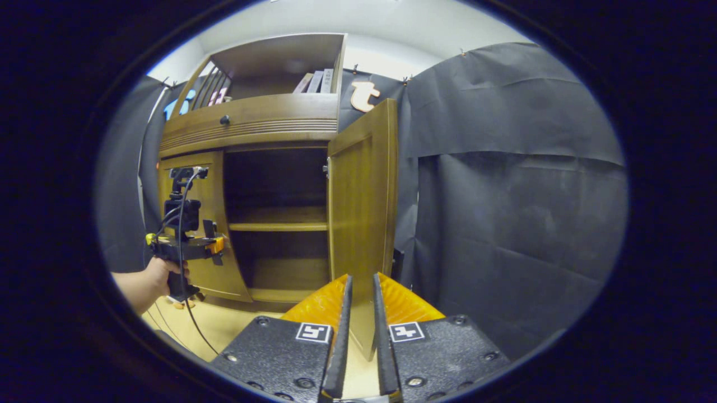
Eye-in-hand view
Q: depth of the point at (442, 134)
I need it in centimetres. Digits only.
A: 76.9
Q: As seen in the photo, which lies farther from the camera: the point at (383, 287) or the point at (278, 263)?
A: point at (278, 263)
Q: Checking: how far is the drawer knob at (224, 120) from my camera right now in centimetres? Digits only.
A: 29.8
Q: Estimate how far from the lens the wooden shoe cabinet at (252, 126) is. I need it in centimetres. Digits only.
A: 33.8
